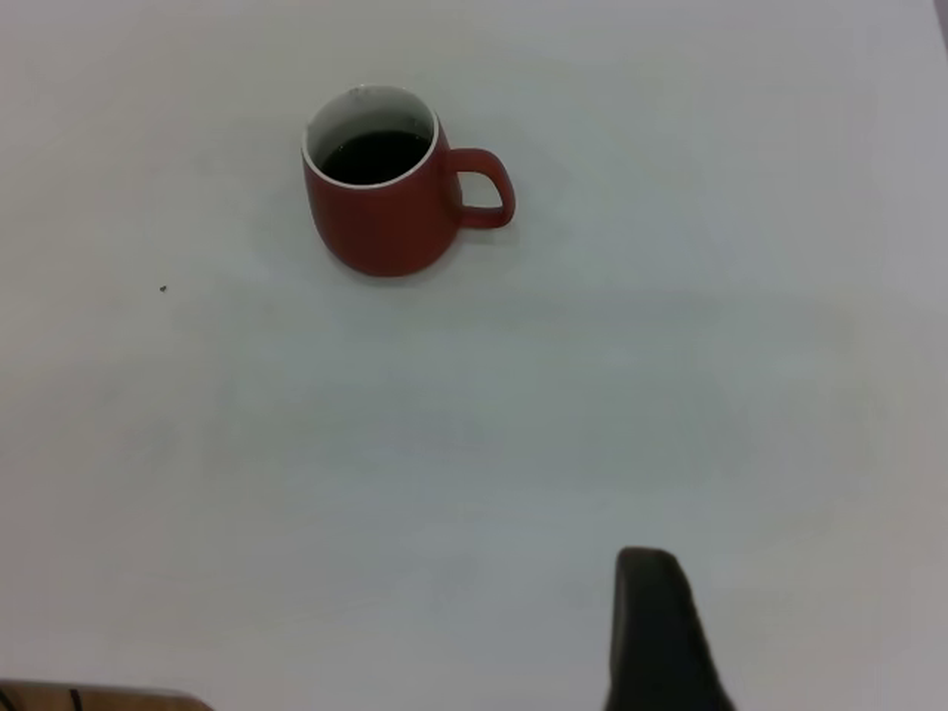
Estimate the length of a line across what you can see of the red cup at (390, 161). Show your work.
Physical size ≈ 11.1 cm
Opposite edges: (352, 89), (441, 255)
Size in the image = √((441 - 352)² + (255 - 89)²) = 188 px
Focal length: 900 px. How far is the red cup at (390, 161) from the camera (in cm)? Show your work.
Depth = focal length · physical size / size in the image = 900 · 11.1 / 188 = 53.1 cm
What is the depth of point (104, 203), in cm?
60.8
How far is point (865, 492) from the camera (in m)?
0.490
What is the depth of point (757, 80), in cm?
63.9
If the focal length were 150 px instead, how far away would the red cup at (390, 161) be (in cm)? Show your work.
Depth = focal length · physical size / size in the image = 150 · 11.1 / 188 = 8.9 cm
